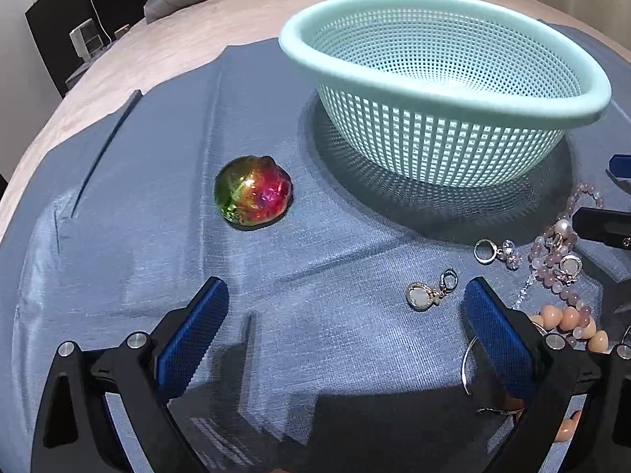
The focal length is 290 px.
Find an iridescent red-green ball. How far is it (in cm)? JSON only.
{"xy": [253, 198], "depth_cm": 15.4}
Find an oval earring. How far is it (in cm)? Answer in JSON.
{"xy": [424, 294], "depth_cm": 12.9}
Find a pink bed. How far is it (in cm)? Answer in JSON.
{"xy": [166, 47], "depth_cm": 46.5}
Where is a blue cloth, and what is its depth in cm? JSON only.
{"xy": [298, 282], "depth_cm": 13.8}
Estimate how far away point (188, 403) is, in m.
0.097
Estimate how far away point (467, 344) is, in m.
0.111
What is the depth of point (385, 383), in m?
0.105
